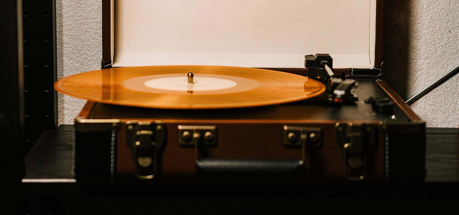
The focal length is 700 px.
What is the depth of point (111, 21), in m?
0.911
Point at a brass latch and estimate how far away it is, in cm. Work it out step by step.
Position in the image: (146, 146)
Opposite edges: (144, 121), (147, 179)
Size in pixels = √((147 - 144)² + (179 - 121)²) = 58 px
Physical size ≈ 5.4 cm
Distance from the camera = focal length · physical size / size in pixels = 700 · 5.4 / 58 = 65.2 cm
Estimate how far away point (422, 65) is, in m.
0.993
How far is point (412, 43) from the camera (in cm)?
98.7
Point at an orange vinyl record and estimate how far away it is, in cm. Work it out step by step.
Position in the image: (188, 87)
Opposite edges: (54, 85), (324, 87)
Size in pixels = √((324 - 54)² + (87 - 85)²) = 270 px
Physical size ≈ 29.4 cm
Distance from the camera = focal length · physical size / size in pixels = 700 · 29.4 / 270 = 76.2 cm
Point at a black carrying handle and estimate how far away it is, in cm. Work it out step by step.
Position in the image: (249, 168)
Opposite edges: (196, 167), (303, 168)
Size in pixels = √((303 - 196)² + (168 - 167)²) = 107 px
Physical size ≈ 10.0 cm
Distance from the camera = focal length · physical size / size in pixels = 700 · 10.0 / 107 = 65.4 cm
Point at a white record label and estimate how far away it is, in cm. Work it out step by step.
Position in the image: (186, 86)
Opposite edges: (145, 84), (236, 84)
Size in pixels = 236 - 145 = 91 px
Physical size ≈ 10.2 cm
Distance from the camera = focal length · physical size / size in pixels = 700 · 10.2 / 91 = 78.5 cm
